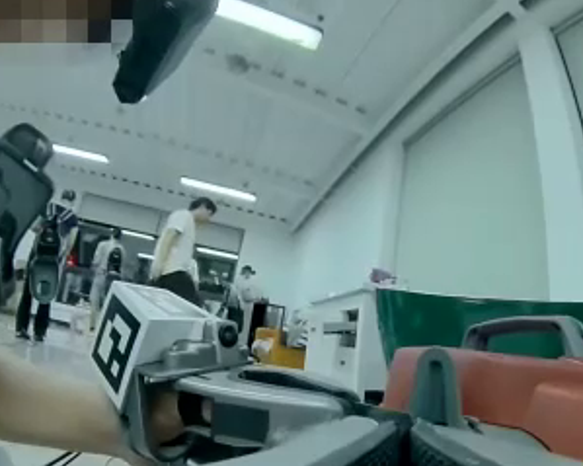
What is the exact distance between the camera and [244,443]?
0.151m

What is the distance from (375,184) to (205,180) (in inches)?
115.21

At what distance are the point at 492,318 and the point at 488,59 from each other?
2208 mm

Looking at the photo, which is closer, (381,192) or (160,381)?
(160,381)

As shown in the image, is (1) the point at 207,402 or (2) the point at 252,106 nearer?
(1) the point at 207,402

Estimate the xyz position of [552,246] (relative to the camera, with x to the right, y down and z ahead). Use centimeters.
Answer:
(107.1, 2.0, 90.8)

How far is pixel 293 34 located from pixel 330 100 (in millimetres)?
1058

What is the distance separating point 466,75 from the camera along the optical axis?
6.399ft

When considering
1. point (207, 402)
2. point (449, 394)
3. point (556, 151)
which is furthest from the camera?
point (556, 151)

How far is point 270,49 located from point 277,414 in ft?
10.287

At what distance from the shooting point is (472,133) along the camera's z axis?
1916 millimetres

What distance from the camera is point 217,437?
0.515 feet

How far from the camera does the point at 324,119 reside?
315.4 centimetres

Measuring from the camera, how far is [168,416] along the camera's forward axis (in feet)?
0.591

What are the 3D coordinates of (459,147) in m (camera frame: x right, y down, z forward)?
(1.244, -0.724, 2.033)

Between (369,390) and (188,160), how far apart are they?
4.542 m

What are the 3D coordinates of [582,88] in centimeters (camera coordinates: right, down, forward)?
(148.7, -91.8, 105.6)

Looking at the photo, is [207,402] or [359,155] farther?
[359,155]

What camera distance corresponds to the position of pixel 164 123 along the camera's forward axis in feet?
13.709

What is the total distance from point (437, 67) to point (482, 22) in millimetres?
534

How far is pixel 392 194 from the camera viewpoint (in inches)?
106.12

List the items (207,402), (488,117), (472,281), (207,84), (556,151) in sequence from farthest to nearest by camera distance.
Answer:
1. (207,84)
2. (488,117)
3. (472,281)
4. (556,151)
5. (207,402)

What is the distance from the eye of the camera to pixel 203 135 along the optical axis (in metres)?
4.307
